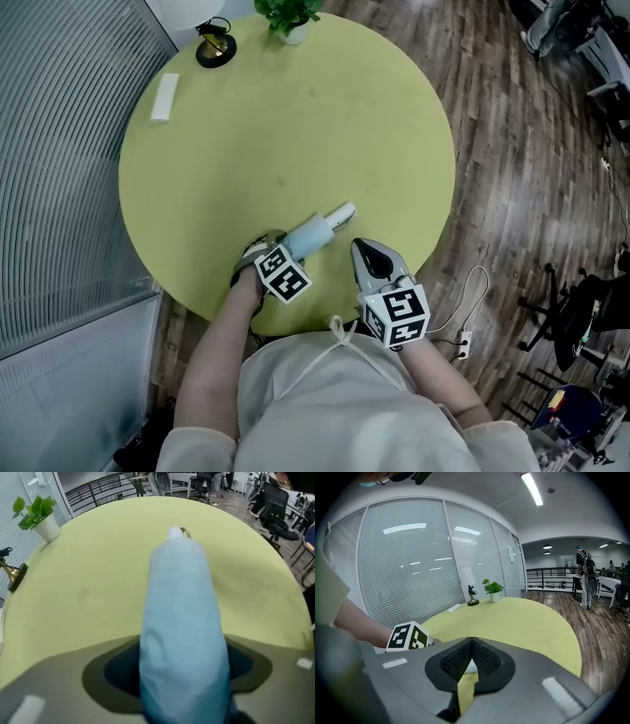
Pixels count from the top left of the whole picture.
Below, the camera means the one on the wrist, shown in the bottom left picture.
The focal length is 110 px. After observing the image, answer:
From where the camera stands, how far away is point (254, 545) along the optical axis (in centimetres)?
15.8

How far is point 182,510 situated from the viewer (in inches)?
10.27

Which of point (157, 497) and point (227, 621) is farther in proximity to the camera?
point (157, 497)

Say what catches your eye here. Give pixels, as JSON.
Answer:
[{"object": "folded umbrella", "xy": [178, 586]}, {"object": "bench", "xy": [76, 592]}]

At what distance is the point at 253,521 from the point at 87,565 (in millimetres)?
2994

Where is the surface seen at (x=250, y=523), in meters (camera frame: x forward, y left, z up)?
(1.360, -1.944, 1.558)

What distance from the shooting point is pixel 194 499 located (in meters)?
2.00

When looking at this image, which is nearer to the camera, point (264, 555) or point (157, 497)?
point (264, 555)

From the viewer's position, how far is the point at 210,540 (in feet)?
0.59

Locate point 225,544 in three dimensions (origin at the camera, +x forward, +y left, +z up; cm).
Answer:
(17.0, -13.7, 10.8)

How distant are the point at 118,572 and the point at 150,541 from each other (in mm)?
93

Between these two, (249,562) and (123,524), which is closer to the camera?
(249,562)

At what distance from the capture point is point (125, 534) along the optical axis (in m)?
0.23

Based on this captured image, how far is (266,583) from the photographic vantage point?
0.12m

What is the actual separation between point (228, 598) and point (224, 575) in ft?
0.13

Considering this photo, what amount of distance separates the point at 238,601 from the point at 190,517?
264 millimetres

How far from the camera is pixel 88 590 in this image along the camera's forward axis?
0.548 feet

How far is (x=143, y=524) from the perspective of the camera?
24.4cm
